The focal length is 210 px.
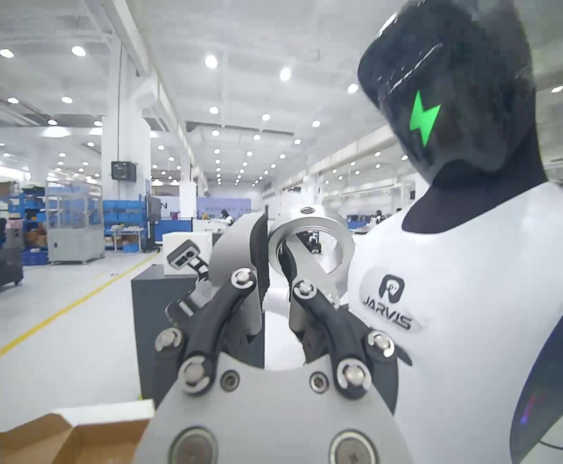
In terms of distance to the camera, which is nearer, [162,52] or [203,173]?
[162,52]

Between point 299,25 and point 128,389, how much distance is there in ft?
19.199

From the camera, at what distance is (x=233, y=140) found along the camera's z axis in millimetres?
7663

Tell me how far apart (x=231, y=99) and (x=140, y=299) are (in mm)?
6401

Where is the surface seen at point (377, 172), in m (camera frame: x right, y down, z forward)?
(3.733, -2.231, 7.506)

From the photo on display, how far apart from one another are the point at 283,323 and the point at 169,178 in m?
7.110

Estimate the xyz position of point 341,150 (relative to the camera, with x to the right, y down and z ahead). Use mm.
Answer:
(2485, -3104, 7646)

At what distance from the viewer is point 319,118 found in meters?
6.505

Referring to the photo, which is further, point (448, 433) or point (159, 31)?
point (159, 31)

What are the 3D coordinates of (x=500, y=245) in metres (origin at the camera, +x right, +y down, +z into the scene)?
(0.214, 0.010, 0.184)

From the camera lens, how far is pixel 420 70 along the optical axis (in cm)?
22.1

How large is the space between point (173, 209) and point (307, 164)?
5.217m

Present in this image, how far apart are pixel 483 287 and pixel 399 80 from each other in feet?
0.811

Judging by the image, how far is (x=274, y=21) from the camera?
12.246 feet

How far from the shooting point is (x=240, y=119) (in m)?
6.773

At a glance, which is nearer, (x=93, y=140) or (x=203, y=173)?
(x=93, y=140)

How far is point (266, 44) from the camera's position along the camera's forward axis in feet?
13.806

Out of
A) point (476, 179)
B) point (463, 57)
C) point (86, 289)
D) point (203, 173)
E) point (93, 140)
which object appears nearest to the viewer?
point (463, 57)

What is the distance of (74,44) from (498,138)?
7.351 m

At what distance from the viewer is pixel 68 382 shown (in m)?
1.461

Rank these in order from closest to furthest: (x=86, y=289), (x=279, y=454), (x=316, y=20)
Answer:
1. (x=279, y=454)
2. (x=86, y=289)
3. (x=316, y=20)

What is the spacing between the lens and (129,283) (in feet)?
12.362

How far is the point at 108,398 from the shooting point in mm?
1391
